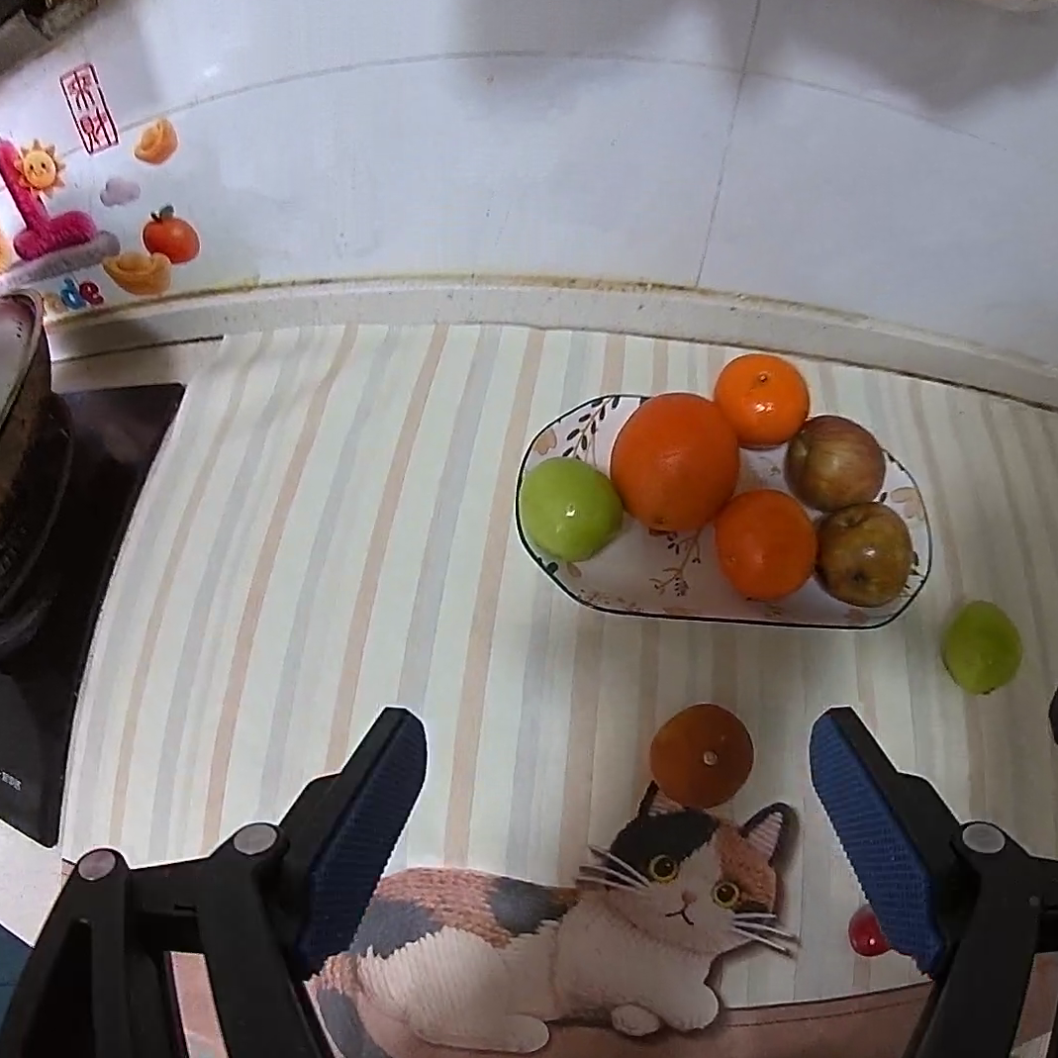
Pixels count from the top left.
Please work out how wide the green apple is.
58 millimeters
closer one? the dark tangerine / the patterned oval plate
the dark tangerine
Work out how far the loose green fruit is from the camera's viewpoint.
336 millimeters
